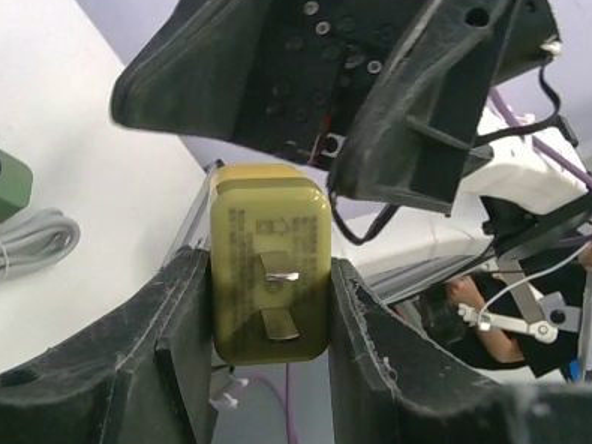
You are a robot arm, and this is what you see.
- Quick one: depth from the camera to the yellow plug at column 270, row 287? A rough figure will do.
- 13cm.
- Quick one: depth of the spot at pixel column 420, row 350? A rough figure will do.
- 9cm.
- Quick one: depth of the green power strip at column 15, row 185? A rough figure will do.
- 46cm.
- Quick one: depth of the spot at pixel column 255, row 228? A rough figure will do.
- 13cm.
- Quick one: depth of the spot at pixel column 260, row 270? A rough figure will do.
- 13cm.
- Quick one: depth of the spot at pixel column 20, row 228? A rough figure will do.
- 44cm.
